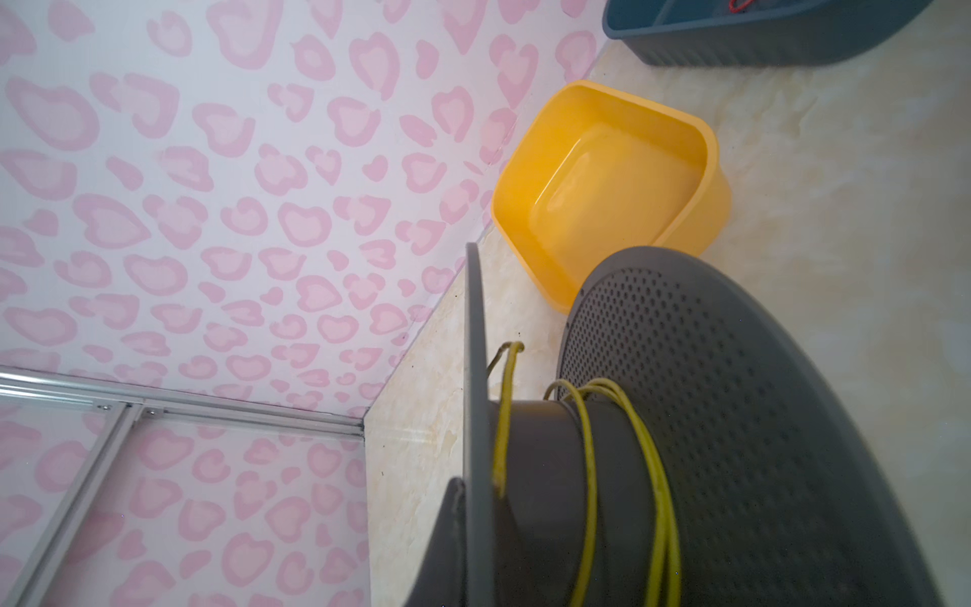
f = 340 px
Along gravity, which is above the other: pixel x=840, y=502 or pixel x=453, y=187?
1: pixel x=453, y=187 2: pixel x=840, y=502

2

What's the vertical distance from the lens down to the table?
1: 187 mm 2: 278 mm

2

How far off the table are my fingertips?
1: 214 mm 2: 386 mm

1

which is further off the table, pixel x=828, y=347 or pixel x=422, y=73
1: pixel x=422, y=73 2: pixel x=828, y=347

1

